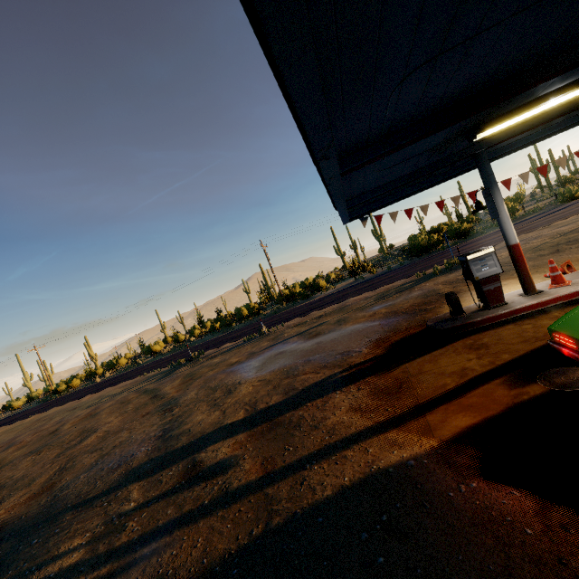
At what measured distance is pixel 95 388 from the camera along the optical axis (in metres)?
29.4

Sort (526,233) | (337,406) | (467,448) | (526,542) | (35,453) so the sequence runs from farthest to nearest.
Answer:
(526,233) > (35,453) > (337,406) > (467,448) > (526,542)

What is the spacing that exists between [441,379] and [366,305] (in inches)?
385

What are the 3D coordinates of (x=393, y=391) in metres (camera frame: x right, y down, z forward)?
(2.09, 2.05, 5.83)

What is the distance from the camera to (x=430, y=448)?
3885mm

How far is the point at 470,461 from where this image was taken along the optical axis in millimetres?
3422

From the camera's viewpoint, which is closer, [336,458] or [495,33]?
[495,33]

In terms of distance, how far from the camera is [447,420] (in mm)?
4305

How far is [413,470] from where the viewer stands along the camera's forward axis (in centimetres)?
359

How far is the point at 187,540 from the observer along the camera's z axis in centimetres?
399

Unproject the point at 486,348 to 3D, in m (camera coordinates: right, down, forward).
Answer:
(4.06, 1.22, 5.98)

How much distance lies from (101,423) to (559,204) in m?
36.2

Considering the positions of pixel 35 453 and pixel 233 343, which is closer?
pixel 35 453

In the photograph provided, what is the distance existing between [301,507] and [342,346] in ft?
21.9

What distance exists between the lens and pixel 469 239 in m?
26.4

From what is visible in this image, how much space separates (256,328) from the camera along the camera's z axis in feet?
77.6

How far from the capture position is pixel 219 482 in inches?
196

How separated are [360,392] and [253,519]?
323 cm

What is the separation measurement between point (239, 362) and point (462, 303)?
32.6 feet

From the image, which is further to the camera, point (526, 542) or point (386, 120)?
point (386, 120)

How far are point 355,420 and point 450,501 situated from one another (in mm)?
2290

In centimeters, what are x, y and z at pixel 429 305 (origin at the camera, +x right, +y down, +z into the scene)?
(518, 59, 1072)

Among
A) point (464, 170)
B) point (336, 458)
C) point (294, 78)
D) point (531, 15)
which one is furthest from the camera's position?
point (464, 170)
